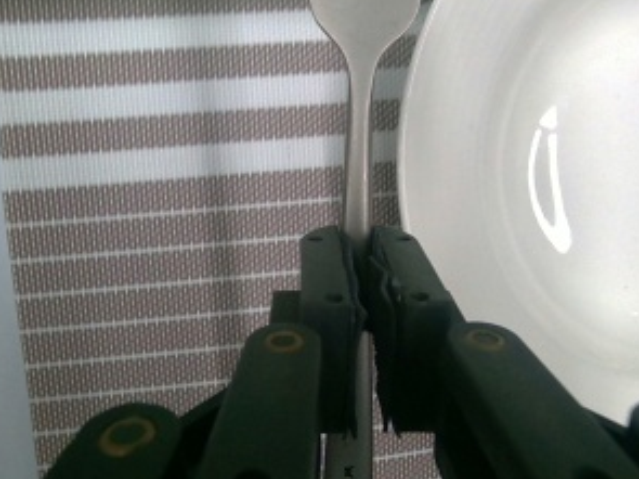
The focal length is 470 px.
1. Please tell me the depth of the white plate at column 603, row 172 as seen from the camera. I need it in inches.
Around 7.1 in.
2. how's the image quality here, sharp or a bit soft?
a bit soft and grainy
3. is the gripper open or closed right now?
closed around the utensil
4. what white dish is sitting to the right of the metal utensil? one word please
plate
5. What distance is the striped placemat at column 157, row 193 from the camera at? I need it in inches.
Around 6.6 in.
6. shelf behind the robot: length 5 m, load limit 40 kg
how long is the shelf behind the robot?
5 m
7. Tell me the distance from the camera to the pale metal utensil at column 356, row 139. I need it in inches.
Around 3.7 in.
